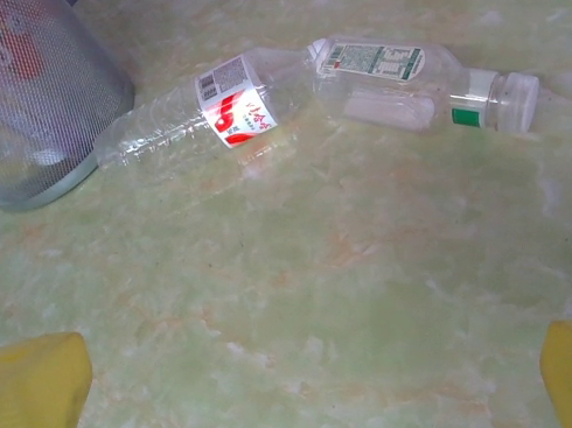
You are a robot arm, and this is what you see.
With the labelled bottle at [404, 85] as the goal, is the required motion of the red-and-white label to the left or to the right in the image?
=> right
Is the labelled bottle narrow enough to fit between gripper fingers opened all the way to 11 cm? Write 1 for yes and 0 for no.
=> 1
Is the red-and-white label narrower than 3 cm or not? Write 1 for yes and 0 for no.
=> 0
